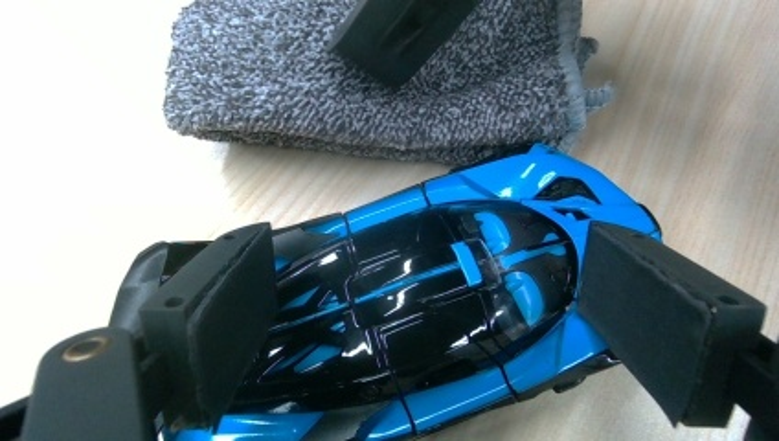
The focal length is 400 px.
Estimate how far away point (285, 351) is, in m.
0.092
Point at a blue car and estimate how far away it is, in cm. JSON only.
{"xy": [429, 327], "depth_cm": 9.2}
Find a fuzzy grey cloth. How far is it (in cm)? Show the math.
Position in the image: (263, 90)
Edges: (168, 81), (581, 81)
Size in the image = 581 − 168 = 413 px
Real size ≈ 13.4 cm
Depth = focal length × real size ÷ size in the image = 400 × 13.4 ÷ 413 = 13.0 cm
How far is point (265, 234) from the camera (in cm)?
8.4
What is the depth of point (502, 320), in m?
0.095
